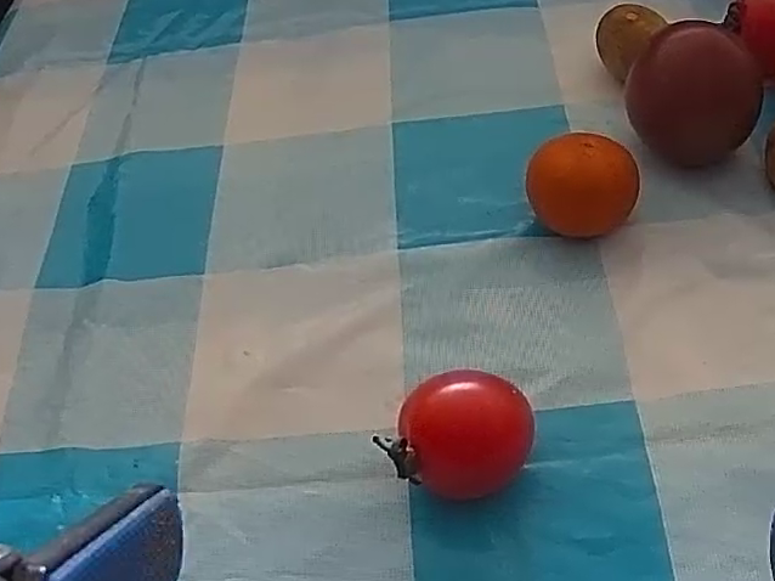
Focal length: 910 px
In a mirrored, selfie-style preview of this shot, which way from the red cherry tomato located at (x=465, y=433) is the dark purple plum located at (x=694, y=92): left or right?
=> left
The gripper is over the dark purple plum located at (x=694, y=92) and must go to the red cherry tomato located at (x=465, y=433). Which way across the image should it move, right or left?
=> left
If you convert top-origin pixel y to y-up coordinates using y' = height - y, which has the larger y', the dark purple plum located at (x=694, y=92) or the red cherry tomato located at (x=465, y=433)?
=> the dark purple plum
